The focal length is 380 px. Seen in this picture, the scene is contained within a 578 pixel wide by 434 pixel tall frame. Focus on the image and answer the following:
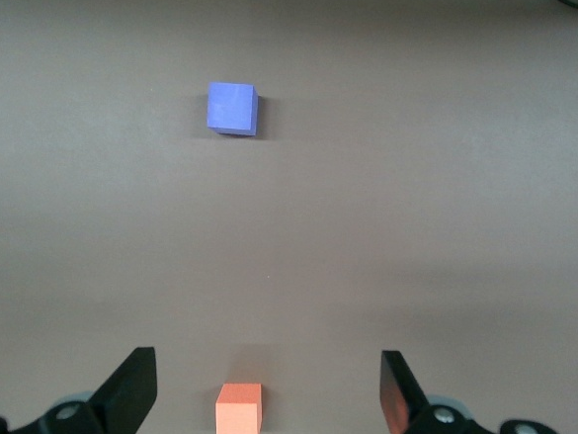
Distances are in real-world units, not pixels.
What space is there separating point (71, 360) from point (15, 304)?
0.408 feet

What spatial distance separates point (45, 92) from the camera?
1.899ft

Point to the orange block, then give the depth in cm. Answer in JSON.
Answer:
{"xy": [240, 412], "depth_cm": 55.4}

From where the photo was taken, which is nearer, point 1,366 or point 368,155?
point 368,155

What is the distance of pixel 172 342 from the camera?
0.61 metres

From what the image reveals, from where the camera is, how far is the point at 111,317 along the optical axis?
60.7 cm

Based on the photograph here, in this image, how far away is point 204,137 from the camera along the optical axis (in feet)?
1.90

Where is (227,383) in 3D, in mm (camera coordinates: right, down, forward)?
(-98, 266, 612)

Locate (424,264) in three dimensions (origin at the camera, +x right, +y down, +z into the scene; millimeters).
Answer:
(210, 73, 586)

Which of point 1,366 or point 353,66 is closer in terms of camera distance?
point 353,66

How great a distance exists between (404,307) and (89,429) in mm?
551

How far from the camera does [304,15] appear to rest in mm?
560

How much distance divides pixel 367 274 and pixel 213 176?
279 millimetres

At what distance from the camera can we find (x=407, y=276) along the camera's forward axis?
1.931 feet

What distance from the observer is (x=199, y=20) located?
0.56m

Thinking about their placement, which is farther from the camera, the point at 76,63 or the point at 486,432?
the point at 76,63

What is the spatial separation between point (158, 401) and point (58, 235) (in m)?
0.31

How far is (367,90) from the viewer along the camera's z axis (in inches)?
22.30
